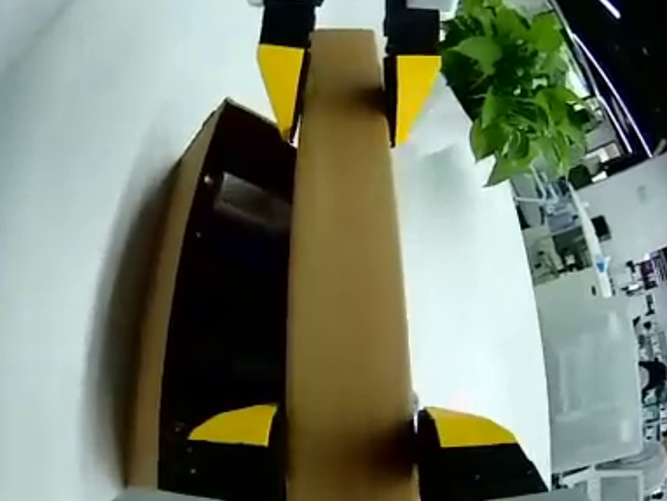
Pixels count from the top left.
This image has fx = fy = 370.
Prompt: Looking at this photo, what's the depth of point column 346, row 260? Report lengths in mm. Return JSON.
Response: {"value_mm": 130}

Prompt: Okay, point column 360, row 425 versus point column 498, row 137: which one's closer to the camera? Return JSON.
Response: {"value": "point column 360, row 425"}

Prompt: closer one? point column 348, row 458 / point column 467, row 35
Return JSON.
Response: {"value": "point column 348, row 458"}

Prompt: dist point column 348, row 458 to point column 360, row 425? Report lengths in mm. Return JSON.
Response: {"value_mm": 11}

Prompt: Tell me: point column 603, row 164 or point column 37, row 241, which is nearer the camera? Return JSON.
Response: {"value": "point column 37, row 241"}

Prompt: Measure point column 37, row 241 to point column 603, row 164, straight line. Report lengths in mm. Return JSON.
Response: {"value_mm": 5530}

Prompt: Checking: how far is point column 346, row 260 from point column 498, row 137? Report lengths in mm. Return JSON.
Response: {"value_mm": 482}

